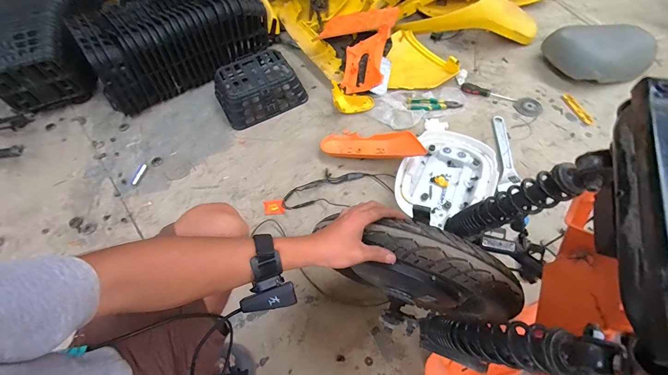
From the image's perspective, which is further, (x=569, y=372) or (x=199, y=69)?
(x=199, y=69)

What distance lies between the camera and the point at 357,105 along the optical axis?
1127 millimetres

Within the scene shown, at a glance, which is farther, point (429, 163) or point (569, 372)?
point (429, 163)

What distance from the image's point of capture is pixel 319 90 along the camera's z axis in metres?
1.201

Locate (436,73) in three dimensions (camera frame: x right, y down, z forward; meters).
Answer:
(0.403, -0.448, 1.184)

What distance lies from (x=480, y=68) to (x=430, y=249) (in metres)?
1.075

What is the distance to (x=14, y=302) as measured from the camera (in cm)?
22.5

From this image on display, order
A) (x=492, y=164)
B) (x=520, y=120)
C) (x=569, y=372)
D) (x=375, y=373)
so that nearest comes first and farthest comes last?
(x=569, y=372), (x=375, y=373), (x=492, y=164), (x=520, y=120)

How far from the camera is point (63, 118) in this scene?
111.1 cm

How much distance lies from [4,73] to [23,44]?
0.402 feet

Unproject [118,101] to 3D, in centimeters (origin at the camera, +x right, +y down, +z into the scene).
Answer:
(-81.2, -32.5, 113.4)

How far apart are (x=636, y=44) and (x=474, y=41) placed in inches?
20.79

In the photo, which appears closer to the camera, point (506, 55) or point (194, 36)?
point (194, 36)

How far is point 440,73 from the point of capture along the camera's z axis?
3.886 feet

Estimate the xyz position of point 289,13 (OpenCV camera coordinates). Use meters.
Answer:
(-0.199, -0.787, 1.354)

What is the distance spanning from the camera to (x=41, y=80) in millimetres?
1027

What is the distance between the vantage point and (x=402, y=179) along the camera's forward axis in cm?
91.7

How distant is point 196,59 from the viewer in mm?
1140

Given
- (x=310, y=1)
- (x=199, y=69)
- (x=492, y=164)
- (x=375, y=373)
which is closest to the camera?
(x=375, y=373)

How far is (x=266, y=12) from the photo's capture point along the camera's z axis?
1.230 metres

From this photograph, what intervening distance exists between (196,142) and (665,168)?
1.144 metres

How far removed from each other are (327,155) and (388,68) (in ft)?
1.472

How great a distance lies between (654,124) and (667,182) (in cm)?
5.0
